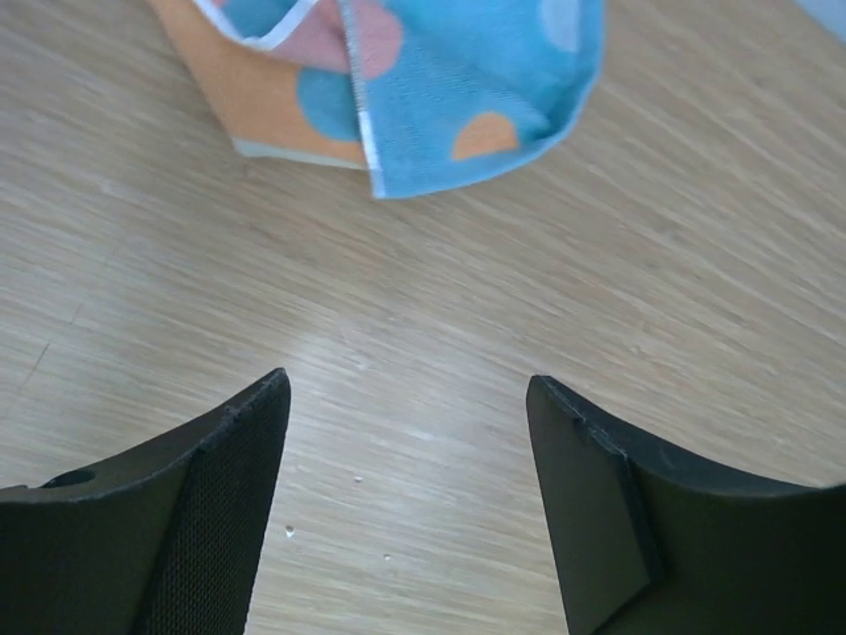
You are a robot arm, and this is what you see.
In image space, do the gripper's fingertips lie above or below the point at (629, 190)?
Below
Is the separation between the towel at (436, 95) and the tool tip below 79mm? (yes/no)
No
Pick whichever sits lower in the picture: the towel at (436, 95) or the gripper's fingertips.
The gripper's fingertips
